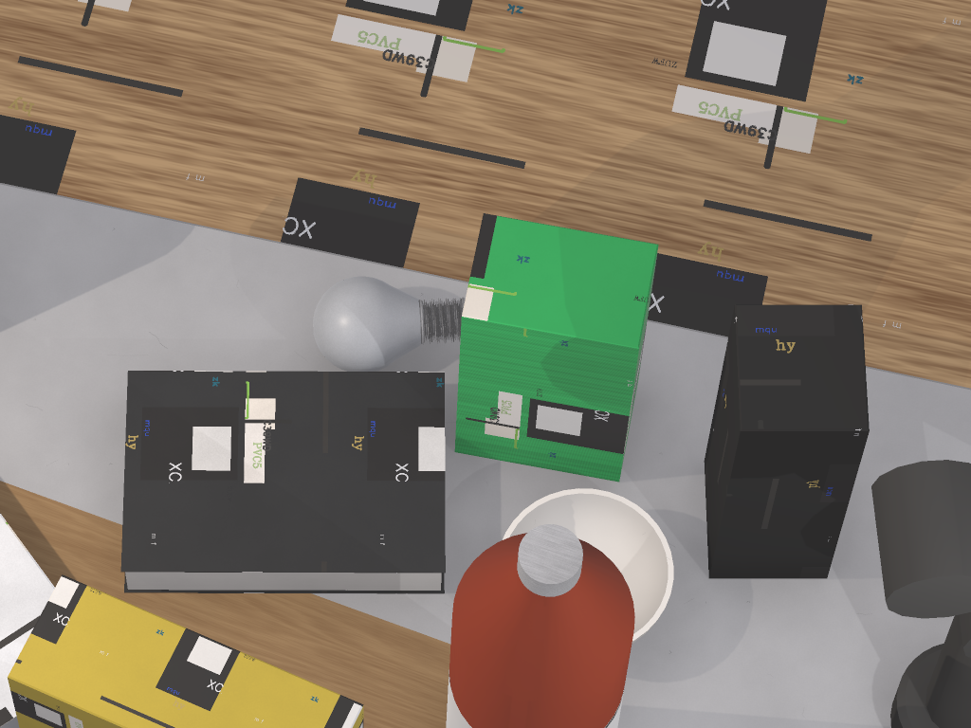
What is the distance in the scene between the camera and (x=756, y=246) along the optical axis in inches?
116.46

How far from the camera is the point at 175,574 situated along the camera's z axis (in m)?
2.095

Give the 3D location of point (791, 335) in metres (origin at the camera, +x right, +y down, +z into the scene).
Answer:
(0.155, -0.015, 1.970)

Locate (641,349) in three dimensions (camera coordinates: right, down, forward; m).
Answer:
(0.084, -0.008, 2.079)

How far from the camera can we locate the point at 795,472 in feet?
6.546

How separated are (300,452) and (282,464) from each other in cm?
1.2

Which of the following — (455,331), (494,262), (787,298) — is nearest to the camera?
(494,262)

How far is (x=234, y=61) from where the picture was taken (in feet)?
9.889

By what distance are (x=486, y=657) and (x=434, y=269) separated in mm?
1119

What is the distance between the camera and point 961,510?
6.005 ft

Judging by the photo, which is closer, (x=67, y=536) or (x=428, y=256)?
(x=67, y=536)

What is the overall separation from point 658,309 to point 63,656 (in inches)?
43.95

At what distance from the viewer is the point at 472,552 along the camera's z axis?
213.0cm

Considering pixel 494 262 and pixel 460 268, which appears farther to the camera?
pixel 460 268

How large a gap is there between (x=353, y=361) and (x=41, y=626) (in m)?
0.315

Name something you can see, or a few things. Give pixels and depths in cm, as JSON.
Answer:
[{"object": "bottle", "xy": [540, 636], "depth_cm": 182.3}, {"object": "bulb", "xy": [378, 323], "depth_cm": 213.2}]

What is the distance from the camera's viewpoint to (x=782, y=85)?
3.018 meters

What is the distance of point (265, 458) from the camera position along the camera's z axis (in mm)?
2116
